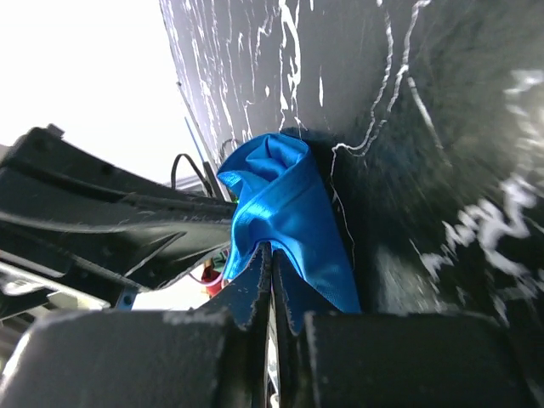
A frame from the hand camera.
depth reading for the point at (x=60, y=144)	17.0cm.
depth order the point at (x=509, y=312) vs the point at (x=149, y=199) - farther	The point at (x=149, y=199).
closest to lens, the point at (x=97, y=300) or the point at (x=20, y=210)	The point at (x=20, y=210).
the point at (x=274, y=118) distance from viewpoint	17.4cm.
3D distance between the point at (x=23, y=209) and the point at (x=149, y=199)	5.4cm.
